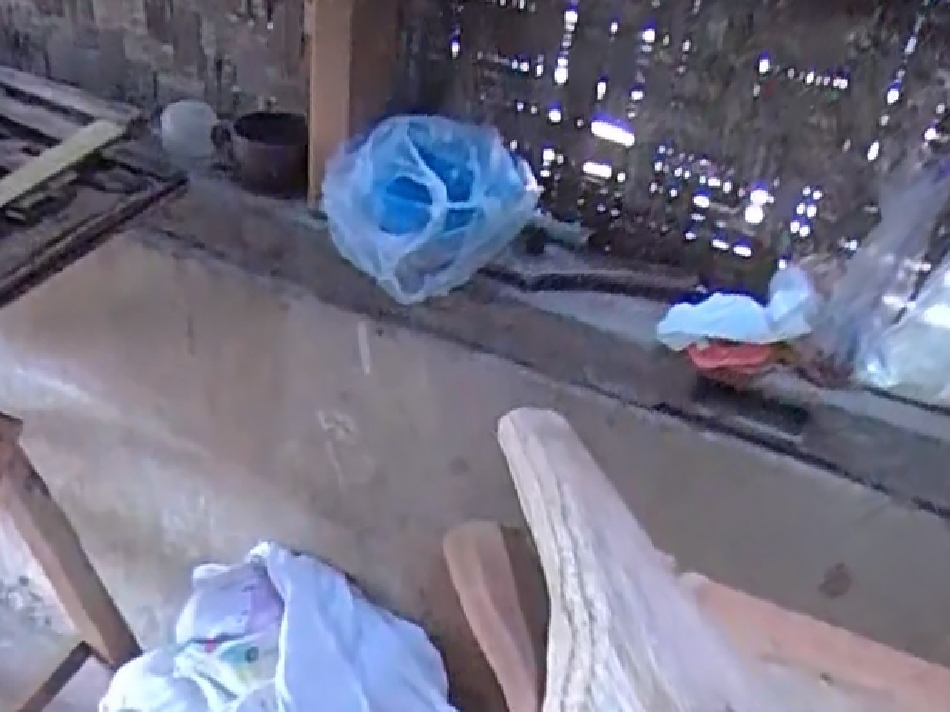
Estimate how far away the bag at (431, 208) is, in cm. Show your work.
Edges: (356, 268), (495, 130)
Real size ≈ 17.3 cm
Size in pixels = √((495 − 356)² + (268 − 130)²) = 196 px
Focal length ≈ 1030 px
Depth = focal length × real size ÷ size in pixels = 1030 × 17.3 ÷ 196 = 90.9 cm
